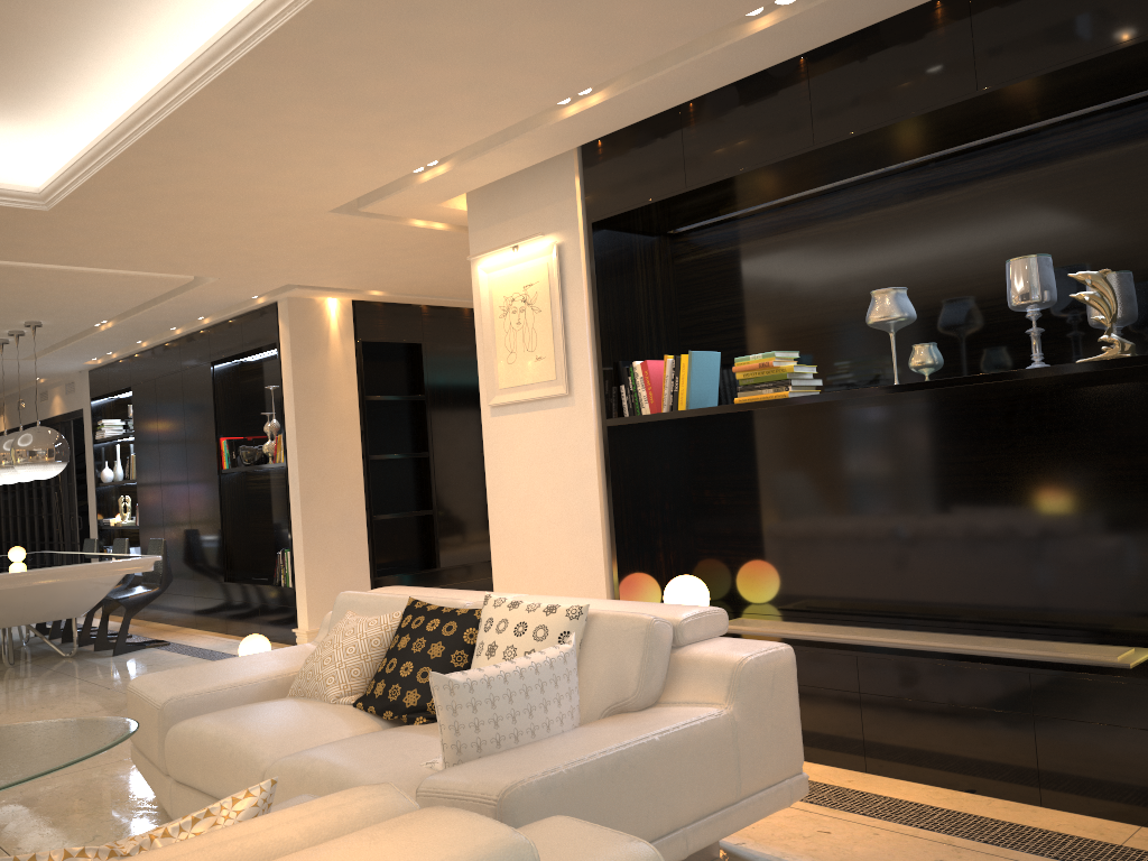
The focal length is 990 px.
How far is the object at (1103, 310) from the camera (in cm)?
312.8
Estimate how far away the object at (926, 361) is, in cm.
370.2
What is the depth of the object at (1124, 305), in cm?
332.9
